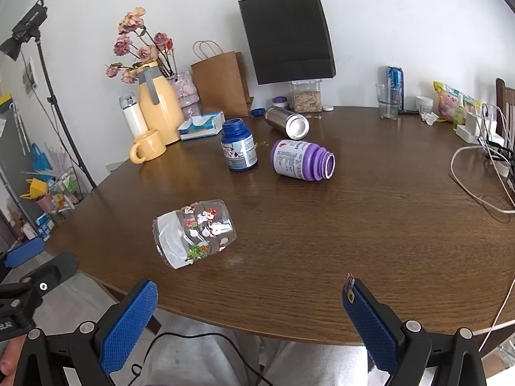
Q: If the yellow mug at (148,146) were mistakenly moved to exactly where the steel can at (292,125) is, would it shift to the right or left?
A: Right.
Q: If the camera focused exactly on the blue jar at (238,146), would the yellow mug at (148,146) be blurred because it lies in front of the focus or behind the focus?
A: Behind the focus.
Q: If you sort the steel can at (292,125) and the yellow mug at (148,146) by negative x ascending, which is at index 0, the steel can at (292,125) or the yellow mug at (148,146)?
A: The steel can.
